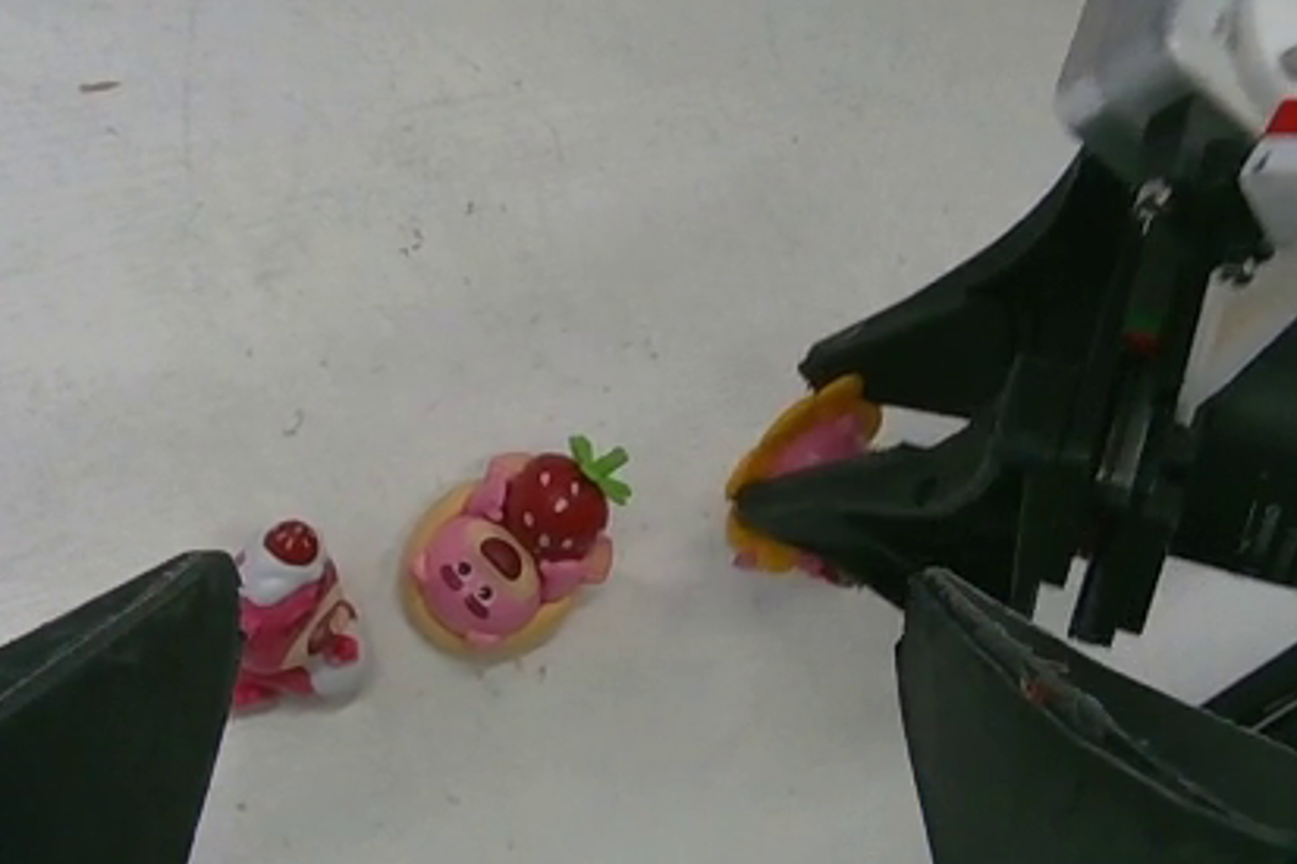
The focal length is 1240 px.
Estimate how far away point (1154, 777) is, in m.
0.083
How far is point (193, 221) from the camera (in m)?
0.395
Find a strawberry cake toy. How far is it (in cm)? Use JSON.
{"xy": [504, 551], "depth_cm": 35.4}
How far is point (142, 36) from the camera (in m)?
0.411
